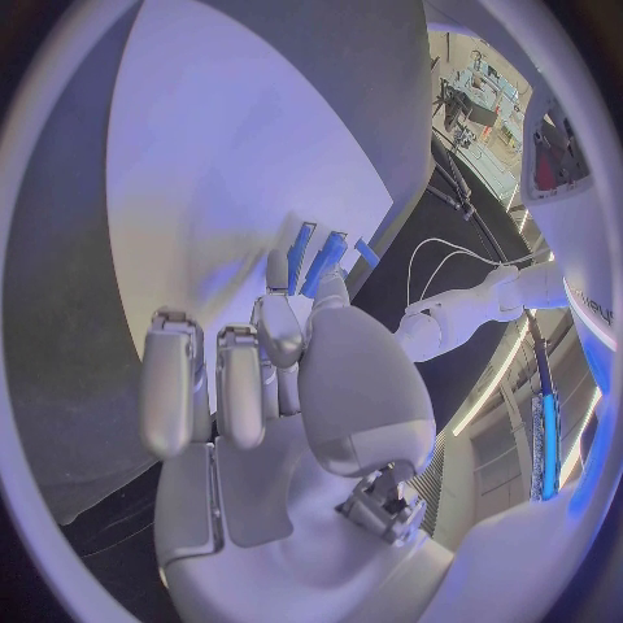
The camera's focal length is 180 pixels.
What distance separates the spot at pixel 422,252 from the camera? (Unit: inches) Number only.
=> 24.5
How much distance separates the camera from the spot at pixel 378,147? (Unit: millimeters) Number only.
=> 144
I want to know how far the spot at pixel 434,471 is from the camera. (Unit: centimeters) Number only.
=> 121.6
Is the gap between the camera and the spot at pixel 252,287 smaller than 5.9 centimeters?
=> No
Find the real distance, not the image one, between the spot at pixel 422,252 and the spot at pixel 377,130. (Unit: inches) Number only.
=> 25.8
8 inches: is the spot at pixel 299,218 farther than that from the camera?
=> No
